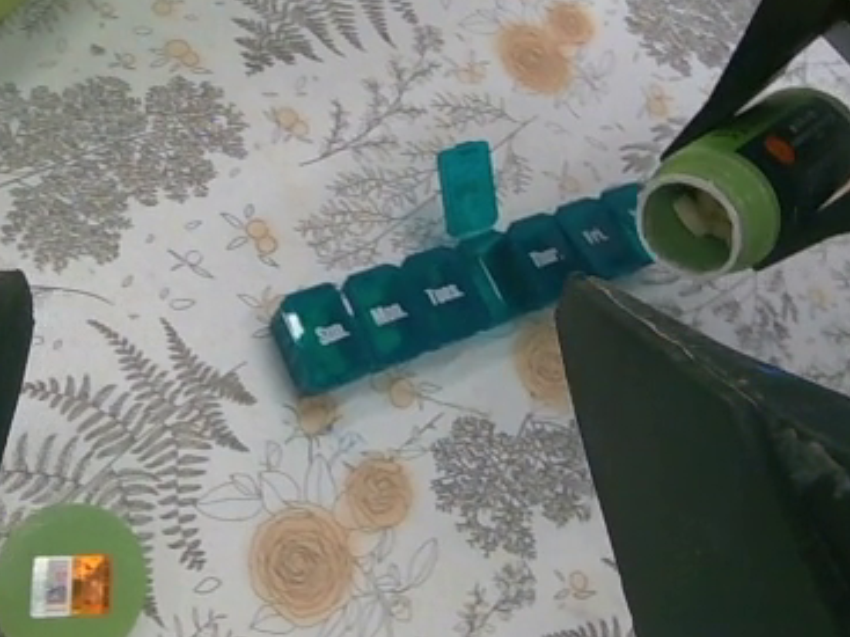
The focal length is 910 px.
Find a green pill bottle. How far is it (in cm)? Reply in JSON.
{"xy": [716, 211], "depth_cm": 33.1}
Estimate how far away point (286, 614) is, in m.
0.322
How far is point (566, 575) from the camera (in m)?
0.361
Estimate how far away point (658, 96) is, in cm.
50.8
